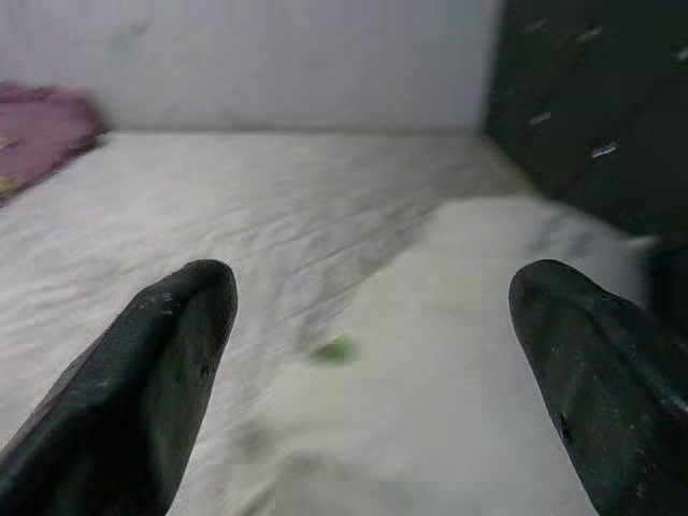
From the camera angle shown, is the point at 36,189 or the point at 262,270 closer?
the point at 262,270

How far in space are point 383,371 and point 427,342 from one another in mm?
48

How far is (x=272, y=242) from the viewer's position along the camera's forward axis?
82.4cm

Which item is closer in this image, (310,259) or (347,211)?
(310,259)

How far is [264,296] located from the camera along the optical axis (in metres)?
0.685

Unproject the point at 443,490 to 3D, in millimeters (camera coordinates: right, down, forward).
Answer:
(68, 162, 304)

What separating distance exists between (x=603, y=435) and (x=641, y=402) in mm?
12

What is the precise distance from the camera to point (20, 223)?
2.915ft

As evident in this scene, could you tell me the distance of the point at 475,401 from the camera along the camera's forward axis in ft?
1.105

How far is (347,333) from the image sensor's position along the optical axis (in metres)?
0.423

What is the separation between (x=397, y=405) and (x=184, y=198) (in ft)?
2.591

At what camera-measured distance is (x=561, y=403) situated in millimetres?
82

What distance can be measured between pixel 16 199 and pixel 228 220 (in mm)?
509

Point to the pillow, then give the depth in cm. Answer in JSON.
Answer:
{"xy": [452, 367], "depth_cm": 36.2}

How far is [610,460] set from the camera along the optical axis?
0.068 m

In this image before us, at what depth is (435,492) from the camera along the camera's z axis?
0.305 m

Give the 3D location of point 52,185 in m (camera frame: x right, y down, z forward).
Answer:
(-0.702, -0.174, 1.043)

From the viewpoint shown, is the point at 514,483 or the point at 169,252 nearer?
the point at 514,483
